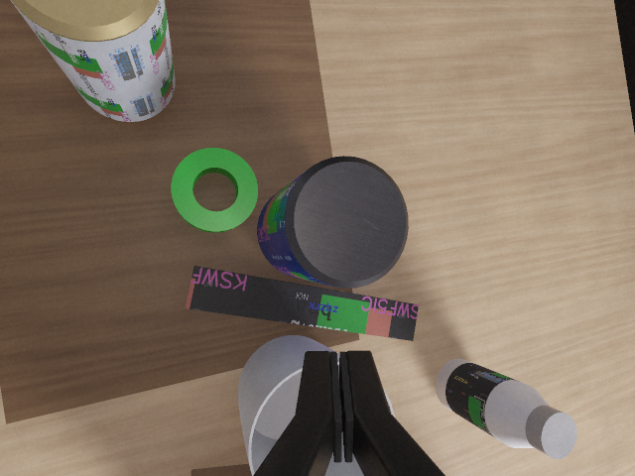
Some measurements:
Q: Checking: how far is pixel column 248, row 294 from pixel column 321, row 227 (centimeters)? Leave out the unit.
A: 11.2
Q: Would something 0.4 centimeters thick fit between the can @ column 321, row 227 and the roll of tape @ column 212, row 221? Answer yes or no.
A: Yes.
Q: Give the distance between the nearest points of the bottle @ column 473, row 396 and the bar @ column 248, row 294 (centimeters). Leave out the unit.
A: 4.5
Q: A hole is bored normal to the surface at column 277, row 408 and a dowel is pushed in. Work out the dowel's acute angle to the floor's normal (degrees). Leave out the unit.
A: 0
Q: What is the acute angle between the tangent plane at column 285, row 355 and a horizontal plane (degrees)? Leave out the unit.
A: 88
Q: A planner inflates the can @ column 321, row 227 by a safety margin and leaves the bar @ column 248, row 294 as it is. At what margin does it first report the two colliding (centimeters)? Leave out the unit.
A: 0.5
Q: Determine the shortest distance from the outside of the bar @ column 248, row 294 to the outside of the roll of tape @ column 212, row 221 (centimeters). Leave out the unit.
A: 2.7
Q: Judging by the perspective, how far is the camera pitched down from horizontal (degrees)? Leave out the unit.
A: 73
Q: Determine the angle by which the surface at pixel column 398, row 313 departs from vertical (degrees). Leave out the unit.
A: 90
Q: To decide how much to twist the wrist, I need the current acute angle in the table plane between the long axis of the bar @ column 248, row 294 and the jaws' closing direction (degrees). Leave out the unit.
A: 11
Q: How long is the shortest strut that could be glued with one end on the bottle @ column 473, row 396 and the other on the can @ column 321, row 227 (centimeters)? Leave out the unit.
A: 14.1
